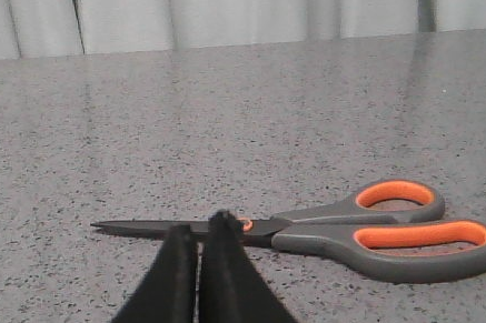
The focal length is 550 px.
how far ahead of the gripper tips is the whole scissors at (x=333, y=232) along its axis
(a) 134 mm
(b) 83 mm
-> a
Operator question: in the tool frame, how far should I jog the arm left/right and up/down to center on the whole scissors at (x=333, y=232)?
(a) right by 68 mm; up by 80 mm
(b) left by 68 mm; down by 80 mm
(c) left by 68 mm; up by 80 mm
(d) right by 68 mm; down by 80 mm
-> d
